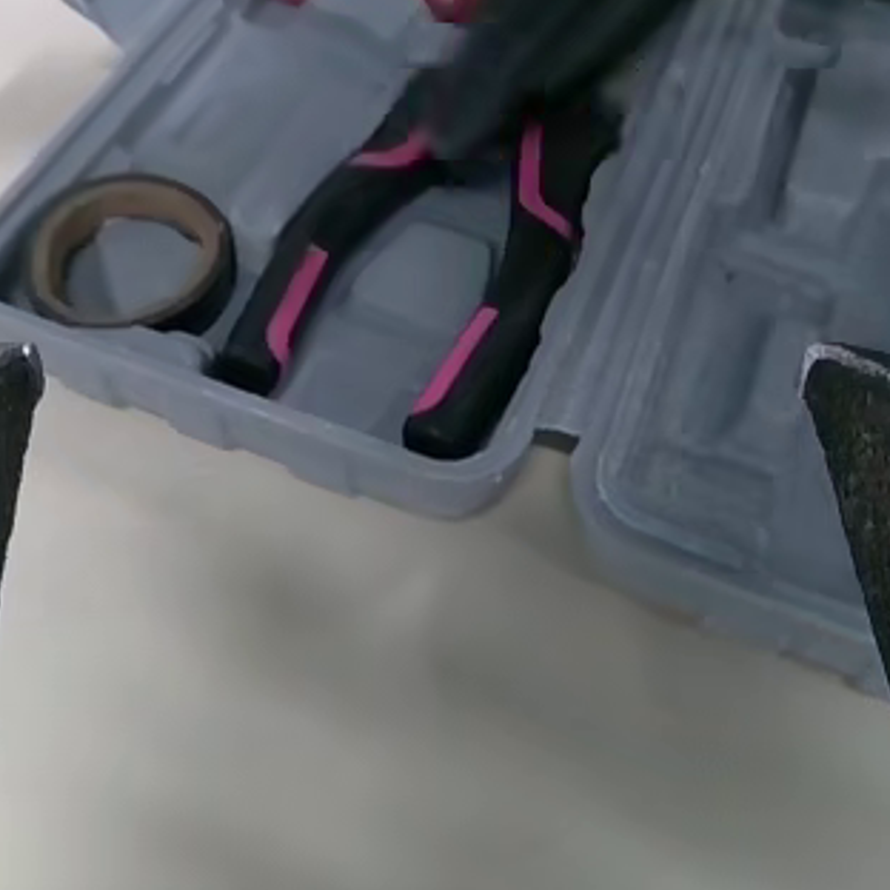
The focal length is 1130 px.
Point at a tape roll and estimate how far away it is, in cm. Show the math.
Position in the image: (155, 198)
Endpoints: (24, 246), (232, 256)
Size in the image = √((232 − 24)² + (256 − 246)²) = 208 px
Real size ≈ 4.5 cm
Depth = focal length × real size ÷ size in the image = 1130 × 4.5 ÷ 208 = 24.4 cm
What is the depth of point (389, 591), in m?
0.199
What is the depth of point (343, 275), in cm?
24.1
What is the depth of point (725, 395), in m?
0.216
